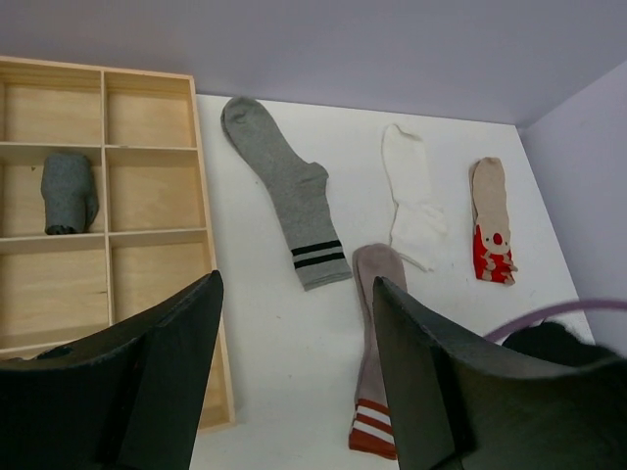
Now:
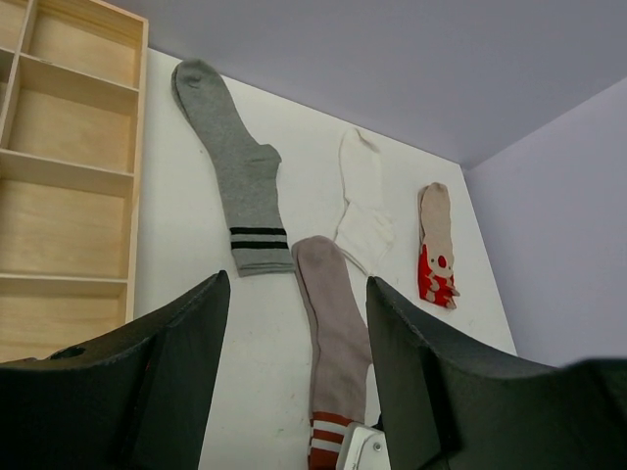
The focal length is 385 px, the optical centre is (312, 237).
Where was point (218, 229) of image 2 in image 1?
[282, 253]
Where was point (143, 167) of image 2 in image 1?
[212, 211]
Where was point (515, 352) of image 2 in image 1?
[584, 315]
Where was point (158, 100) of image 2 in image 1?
[213, 144]
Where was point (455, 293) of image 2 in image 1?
[513, 268]
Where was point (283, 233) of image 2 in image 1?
[339, 244]
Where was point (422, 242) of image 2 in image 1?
[476, 222]
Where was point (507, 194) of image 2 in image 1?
[570, 152]
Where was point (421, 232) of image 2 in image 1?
[474, 212]
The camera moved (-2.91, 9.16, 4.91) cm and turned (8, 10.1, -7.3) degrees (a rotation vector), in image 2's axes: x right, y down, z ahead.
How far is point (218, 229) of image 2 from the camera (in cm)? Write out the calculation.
Match in image 1: (282, 253)
Lens distortion: small
Corrected for the turn = (282, 253) rotated by (-8, -10.1, 7.3) degrees = (206, 300)
Disparity in y = 300 − 229 = 71 px
Pixels from centre = 300 − 237 = 63 px
Depth = (focal length × move down − pixels from centre × move ahead) / disparity = (385 × 9.16 − 63 × 4.91) / 71 = (3526.6 − 309.33) / 71 = 3217.27 / 71 = 45.3 cm
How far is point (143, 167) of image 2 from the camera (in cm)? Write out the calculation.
Match in image 1: (212, 211)
Lens distortion: small
Corrected for the turn = (212, 211) rotated by (-8, -10.1, 7.3) degrees = (137, 247)
Disparity in y = 247 − 167 = 80 px
Pixels from centre = 247 − 237 = 10 px
Depth = (focal length × move down − pixels from centre × move ahead) / disparity = (385 × 9.16 − 10 × 4.91) / 80 = (3526.6 − 49.1) / 80 = 3477.5 / 80 = 43.5 cm
